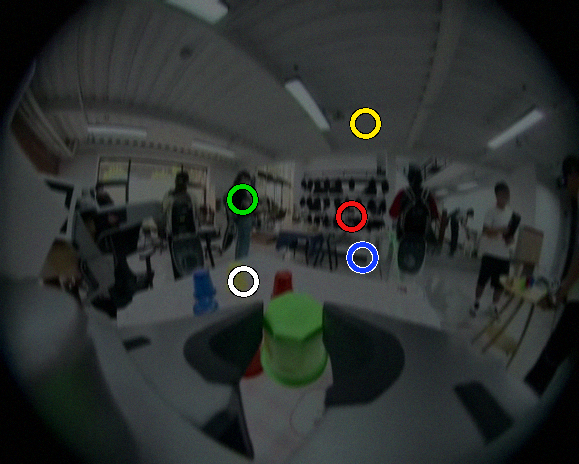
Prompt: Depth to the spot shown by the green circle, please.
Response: 1.88 m

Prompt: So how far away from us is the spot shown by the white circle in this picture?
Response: 0.41 m

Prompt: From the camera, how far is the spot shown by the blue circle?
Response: 3.12 m

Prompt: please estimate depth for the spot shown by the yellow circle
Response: 2.06 m

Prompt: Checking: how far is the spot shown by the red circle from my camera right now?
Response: 2.87 m

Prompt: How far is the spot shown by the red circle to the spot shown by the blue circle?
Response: 1.07 m

